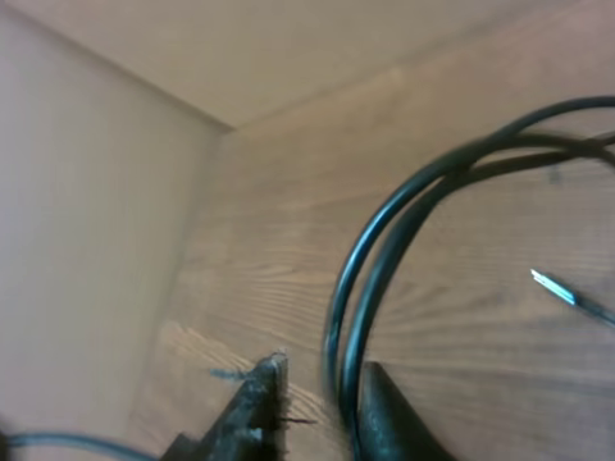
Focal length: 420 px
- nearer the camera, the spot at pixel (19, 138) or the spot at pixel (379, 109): The spot at pixel (379, 109).
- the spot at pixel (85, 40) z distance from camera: 26 inches.
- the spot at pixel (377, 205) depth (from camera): 17 inches.
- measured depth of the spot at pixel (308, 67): 21 inches.
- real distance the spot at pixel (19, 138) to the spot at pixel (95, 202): 6 inches.
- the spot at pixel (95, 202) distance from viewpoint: 30 inches.
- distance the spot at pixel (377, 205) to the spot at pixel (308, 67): 9 inches.
